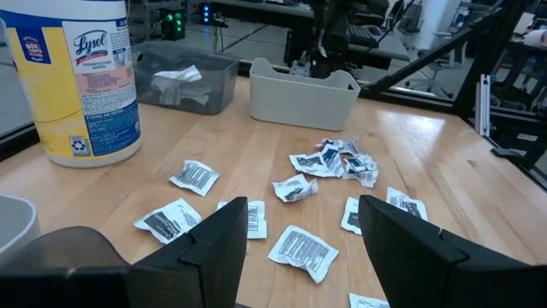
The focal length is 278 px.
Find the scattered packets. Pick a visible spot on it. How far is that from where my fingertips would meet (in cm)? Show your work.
Where the fingertips would meet: pixel (301, 205), depth ≈ 11.0 cm
Scattered packets: pixel (298, 248), depth ≈ 26.2 cm
Ahead = object depth − fingertip depth = 26.2 − 11.0 = 15.2 cm
Right of the fingertips ≈ 1.1 cm
Down from the fingertips ≈ 6.8 cm
Straight-line distance = √(ahead² + right² + down²) = √(15.2² + 1.1² + 6.8²) = 16.7 cm
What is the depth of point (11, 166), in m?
0.31
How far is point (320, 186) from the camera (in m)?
0.36
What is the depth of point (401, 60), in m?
0.96
